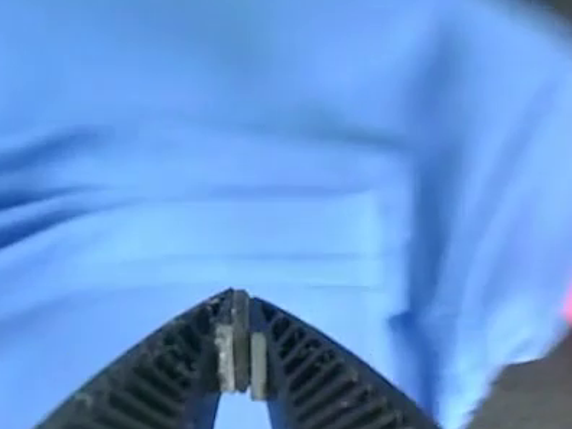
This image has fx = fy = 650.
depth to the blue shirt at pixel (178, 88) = 15.0cm
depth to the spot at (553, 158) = 15.4cm
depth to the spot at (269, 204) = 15.7cm
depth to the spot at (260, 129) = 15.2cm
